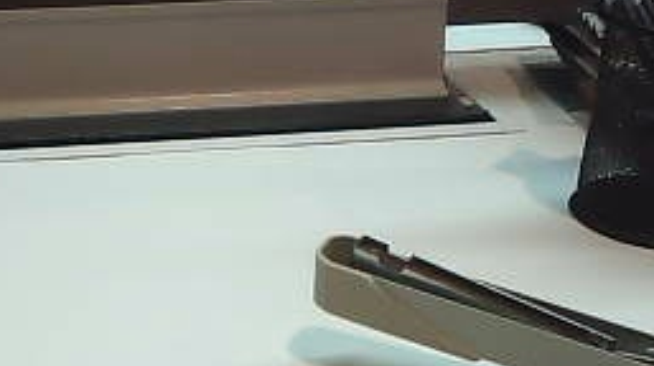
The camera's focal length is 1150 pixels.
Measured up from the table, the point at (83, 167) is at 0in.
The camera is 9in above the table.
